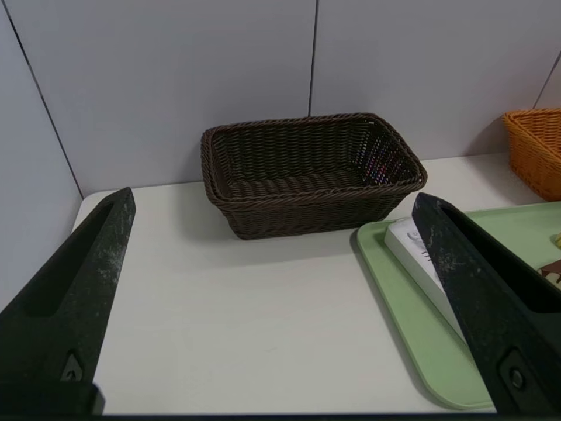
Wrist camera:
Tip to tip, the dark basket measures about 29.6cm.
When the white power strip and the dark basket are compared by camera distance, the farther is the dark basket.
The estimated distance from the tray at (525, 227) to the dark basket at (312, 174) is 32.7cm.
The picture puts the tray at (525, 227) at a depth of 55.0cm.
